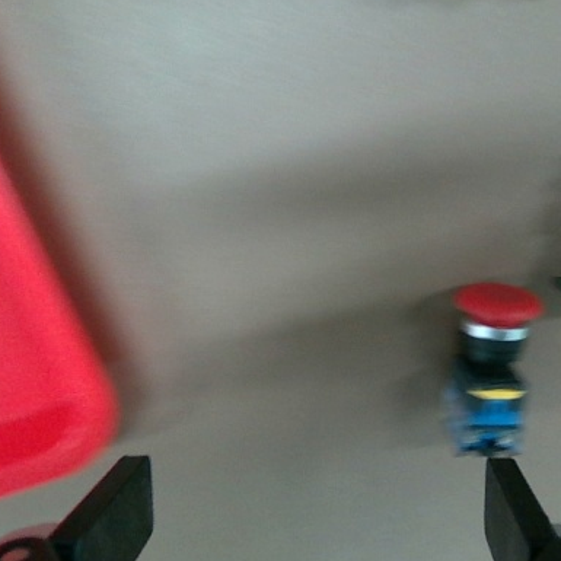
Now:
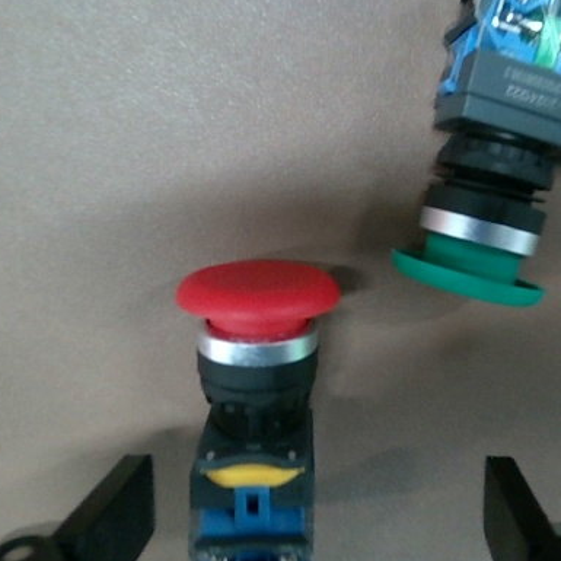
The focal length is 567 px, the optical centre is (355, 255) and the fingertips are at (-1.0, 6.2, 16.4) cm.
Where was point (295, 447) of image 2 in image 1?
[519, 381]
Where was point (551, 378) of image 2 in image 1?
out of view
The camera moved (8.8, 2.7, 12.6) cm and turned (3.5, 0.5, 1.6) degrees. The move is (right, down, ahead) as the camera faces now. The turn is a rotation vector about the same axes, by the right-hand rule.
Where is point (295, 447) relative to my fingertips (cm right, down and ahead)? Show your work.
Match in image 1: (519, 381)
Lens distortion: small
With the camera's turn undone = (519, 381) rotated by (-3.5, -0.5, -1.6) degrees = (520, 413)
Disparity in x = 520 - 295 = 225 px
Pixels from centre = 520 - 355 = 165 px
Depth = (focal length · move right - pixels from centre · move ahead) / disparity = (567 · 8.8 - 165 · 12.6) / 225 = (4989.6 - 2079) / 225 = 2910.6 / 225 = 12.9 cm
Right of the camera = (x - centre x) · depth / focal length = (295 - 355) · 12.9 / 567 = -1.4 cm
Down from the camera = (y - centre y) · depth / focal length = (447 - 255) · 12.9 / 567 = 4.4 cm
Offset = (right, down, depth) - fingertips = (-1.4, 4.4, 12.9) - (-1.0, 6.2, 16.4) = (-0.4, -1.8, -3.5) cm
If I closed now, would that point be between the fingertips? no
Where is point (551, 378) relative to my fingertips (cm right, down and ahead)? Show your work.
Match in image 1: out of view, so can't triangulate
Depth ≈ 17.1 cm
Right of the camera = (x - centre x) · depth / focal length = (551 - 355) · 17.1 / 567 = 5.9 cm
Down from the camera = (y - centre y) · depth / focal length = (378 - 255) · 17.1 / 567 = 3.7 cm
Offset = (right, down, depth) - fingertips = (5.9, 3.7, 17.1) - (-1.0, 6.2, 16.4) = (6.9, -2.5, 0.7) cm
If I closed now, would that point be between the fingertips? no
